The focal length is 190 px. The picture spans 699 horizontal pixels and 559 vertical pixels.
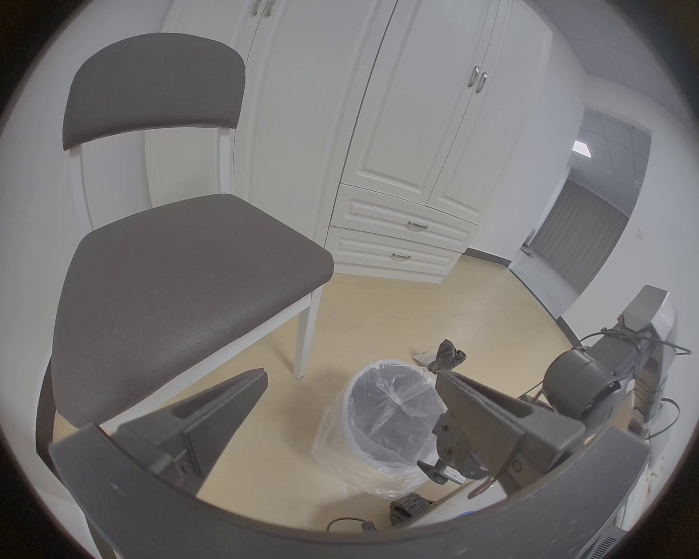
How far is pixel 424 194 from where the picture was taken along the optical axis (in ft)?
2.449

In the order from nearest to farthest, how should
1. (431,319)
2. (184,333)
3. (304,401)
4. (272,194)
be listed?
(184,333), (304,401), (272,194), (431,319)

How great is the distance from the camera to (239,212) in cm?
31.6

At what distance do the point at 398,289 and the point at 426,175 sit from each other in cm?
59.3

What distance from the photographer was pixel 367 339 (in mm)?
714

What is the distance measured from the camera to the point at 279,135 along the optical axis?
1.695 ft

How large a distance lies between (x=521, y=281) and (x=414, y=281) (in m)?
1.895

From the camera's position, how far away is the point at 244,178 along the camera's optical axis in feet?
1.923

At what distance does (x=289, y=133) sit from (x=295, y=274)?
1.913 ft

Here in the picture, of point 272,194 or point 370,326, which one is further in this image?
point 370,326

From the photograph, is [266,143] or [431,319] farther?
[431,319]

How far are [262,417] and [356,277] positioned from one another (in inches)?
29.77

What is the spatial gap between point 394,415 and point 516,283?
2296 mm

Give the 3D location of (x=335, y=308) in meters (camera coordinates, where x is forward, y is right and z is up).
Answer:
(0.794, -0.058, -0.120)

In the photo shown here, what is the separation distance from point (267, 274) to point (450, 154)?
2.779 ft

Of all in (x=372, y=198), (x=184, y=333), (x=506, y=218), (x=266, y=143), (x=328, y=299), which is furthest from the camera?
(x=506, y=218)

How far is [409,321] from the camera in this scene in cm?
84.9

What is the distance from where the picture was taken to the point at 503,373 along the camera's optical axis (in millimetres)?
719

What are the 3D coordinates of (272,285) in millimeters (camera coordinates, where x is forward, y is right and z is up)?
(202, -85, -6)

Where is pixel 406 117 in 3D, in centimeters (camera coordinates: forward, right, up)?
(53.0, 20.9, 58.6)

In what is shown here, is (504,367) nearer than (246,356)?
No

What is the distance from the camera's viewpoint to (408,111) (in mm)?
514

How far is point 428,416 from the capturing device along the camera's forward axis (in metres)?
0.334
